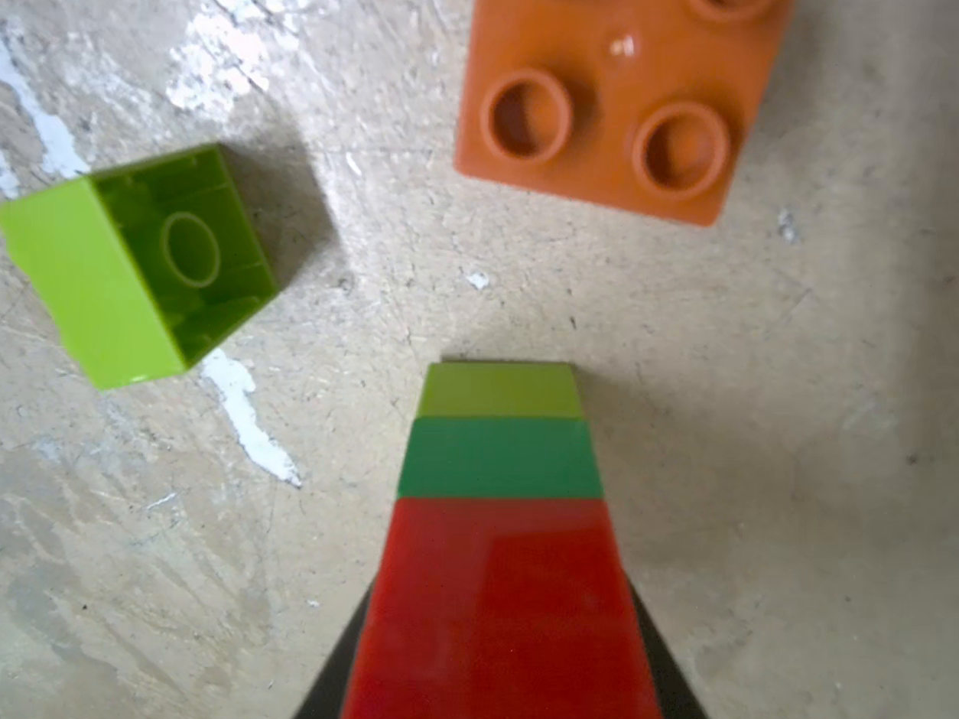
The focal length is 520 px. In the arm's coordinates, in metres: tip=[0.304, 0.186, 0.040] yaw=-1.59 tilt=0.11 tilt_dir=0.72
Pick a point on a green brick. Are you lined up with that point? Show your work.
Green brick: at (467, 457)
Spot straight below the gripper: (506, 463)
Gap right in the picture ≈ -0.005 m
Gap up in the picture ≈ 0.028 m
Picture right, in the arm's axes = (cos(yaw), sin(yaw)) = (cos(-1.59), sin(-1.59)) = (-0.019, -1.000)
Picture up, in the arm's axes = (-sin(yaw), cos(yaw)) = (1.000, -0.019)
Move = gap right * picture right + gap up * picture up = -0.005 * (-0.019, -1.000) + 0.028 * (1.000, -0.019) = (0.028, 0.004) m
Goal = tip + move = (0.304, 0.186) + (0.028, 0.004) = (0.332, 0.190) m
Length of the move = sqrt(0.028^2 + 0.004^2) = 0.028 m
Lined up (within 0.02 m)? 0.028 >= 0.02, so no
